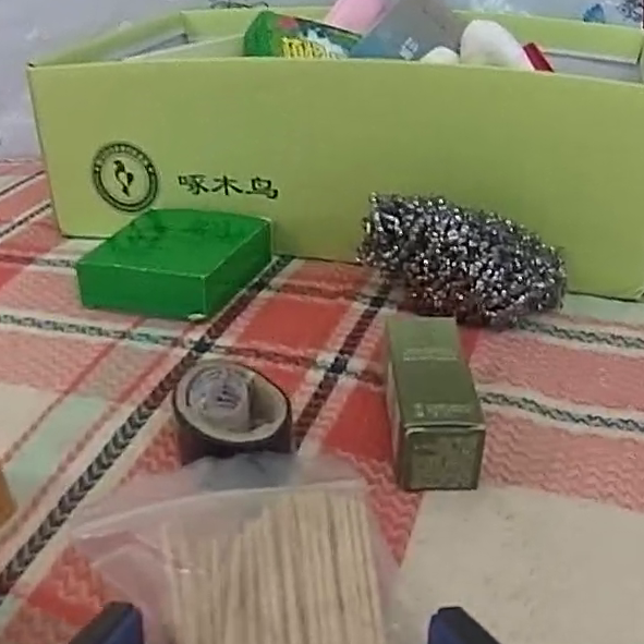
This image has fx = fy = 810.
When the steel scourer and the black tape roll are slid together sideways, which edge of the black tape roll makes contact, right or left?
Right
If the steel scourer stays put and the black tape roll is nudged sideways toward it, is the black tape roll nudged right or left?
Right
Suppose the picture is shown in a mirror. Does the green flat box @ column 172, row 260 then appear on the left?
No
